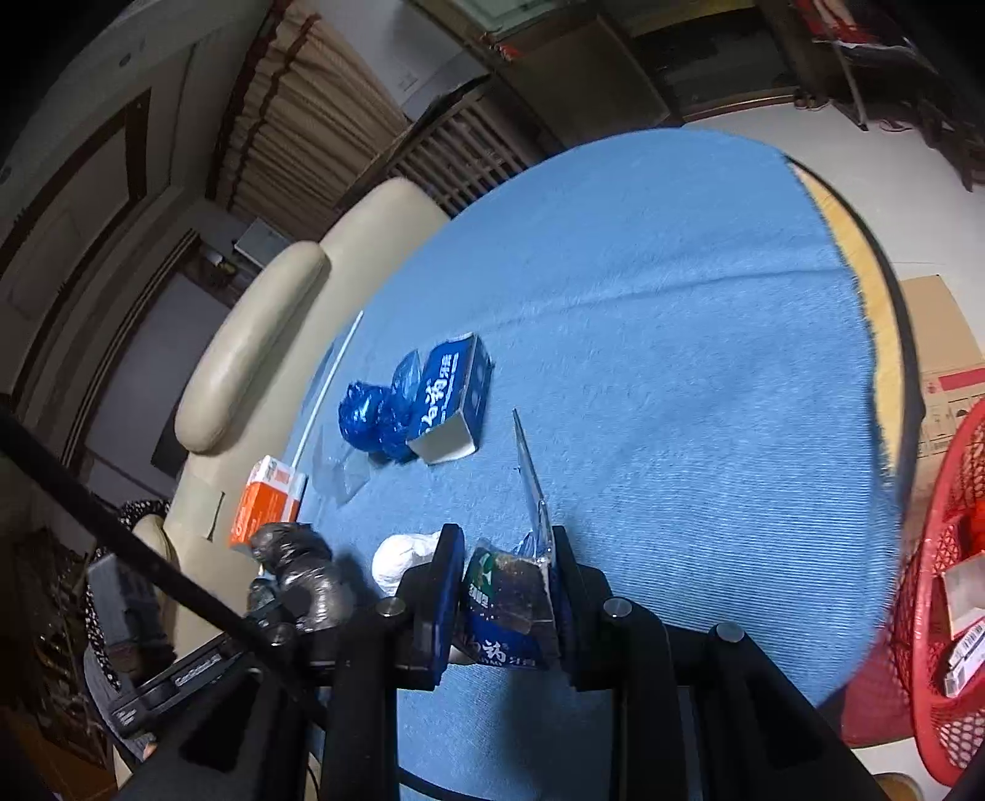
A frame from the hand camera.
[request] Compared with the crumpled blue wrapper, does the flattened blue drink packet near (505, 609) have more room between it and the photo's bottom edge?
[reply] No
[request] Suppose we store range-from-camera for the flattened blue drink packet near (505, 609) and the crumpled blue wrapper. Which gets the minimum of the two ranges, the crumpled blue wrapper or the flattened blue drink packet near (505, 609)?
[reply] The flattened blue drink packet
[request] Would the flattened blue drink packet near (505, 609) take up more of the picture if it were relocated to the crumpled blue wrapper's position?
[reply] No
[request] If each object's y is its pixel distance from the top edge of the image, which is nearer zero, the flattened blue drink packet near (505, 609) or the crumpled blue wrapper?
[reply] The crumpled blue wrapper
